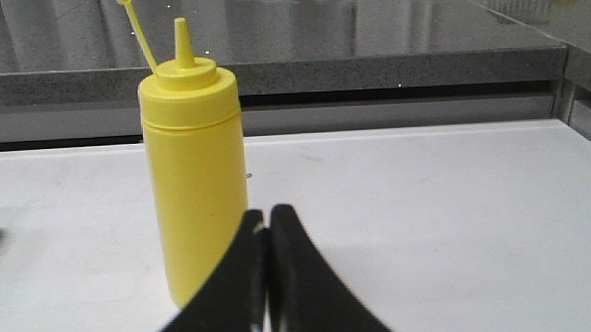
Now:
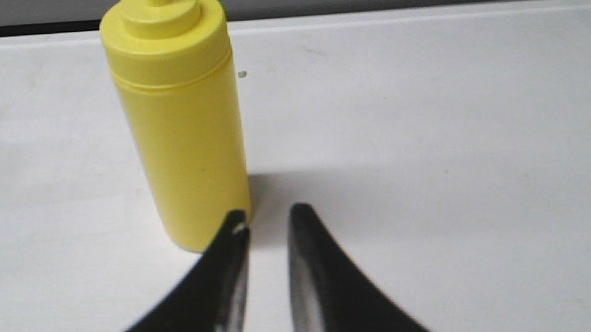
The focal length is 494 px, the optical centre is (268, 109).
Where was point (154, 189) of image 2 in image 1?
[166, 242]
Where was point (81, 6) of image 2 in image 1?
[109, 124]
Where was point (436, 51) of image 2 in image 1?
[423, 158]
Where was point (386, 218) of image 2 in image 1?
[381, 289]
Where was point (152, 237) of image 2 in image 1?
[158, 304]
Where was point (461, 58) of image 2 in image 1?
[446, 164]
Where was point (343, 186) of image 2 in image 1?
[340, 262]
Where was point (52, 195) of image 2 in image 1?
[67, 270]
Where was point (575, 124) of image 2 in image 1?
[553, 213]
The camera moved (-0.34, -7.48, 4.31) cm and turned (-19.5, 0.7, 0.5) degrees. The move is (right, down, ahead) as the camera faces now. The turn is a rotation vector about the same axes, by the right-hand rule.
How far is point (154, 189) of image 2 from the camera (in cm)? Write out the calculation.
Same point in image 1: (166, 242)
Lens distortion: small
With the camera's turn undone = (166, 242) rotated by (19.5, -0.7, -0.5) degrees = (163, 72)
Disparity in y = 72 - 189 = -117 px
Pixels from centre = 72 - 109 = -37 px
Depth = (focal length × move down - pixels from centre × move ahead) / disparity = (494 × (-7.48) - (-37) × 4.31) / (-117) = (-3695.12 - (-159.47)) / (-117) = -3535.65 / (-117) = 30.2 cm
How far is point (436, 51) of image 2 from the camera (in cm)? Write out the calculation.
Same point in image 1: (423, 158)
Lens distortion: small
With the camera's turn undone = (423, 158) rotated by (19.5, -0.7, -0.5) degrees = (420, -14)
Disparity in y = -14 - 51 = -65 px
Pixels from centre = -14 - 109 = -123 px
Depth = (focal length × move down - pixels from centre × move ahead) / disparity = (494 × (-7.48) - (-123) × 4.31) / (-65) = (-3695.12 - (-530.13)) / (-65) = -3164.99 / (-65) = 48.7 cm
